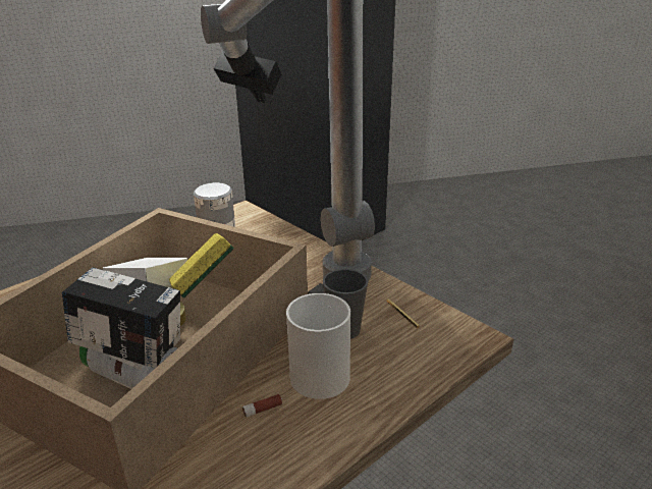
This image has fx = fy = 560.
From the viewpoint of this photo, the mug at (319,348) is seven hundred millimetres away.
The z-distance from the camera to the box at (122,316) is six hundred sixty-six millimetres.
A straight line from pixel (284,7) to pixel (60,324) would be one thousand six hundred twenty-seven millimetres long.
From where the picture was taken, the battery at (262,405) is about seven hundred fourteen millimetres away.
